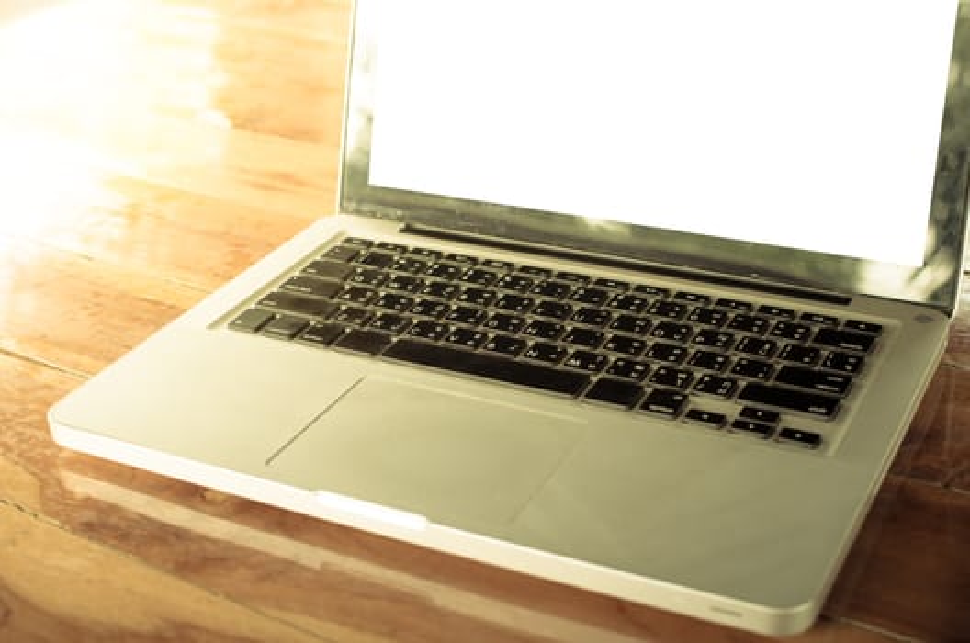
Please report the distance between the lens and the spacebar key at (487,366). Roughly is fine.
The camera is 36 inches from the spacebar key at (487,366).

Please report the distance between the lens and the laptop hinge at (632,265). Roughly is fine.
The camera is 39 inches from the laptop hinge at (632,265).

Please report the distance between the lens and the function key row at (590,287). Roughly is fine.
The camera is 38 inches from the function key row at (590,287).

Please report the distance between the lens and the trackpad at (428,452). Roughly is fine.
The camera is 34 inches from the trackpad at (428,452).

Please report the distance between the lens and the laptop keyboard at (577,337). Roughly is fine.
The camera is 37 inches from the laptop keyboard at (577,337).

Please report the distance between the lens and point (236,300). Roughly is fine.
The camera is 39 inches from point (236,300).

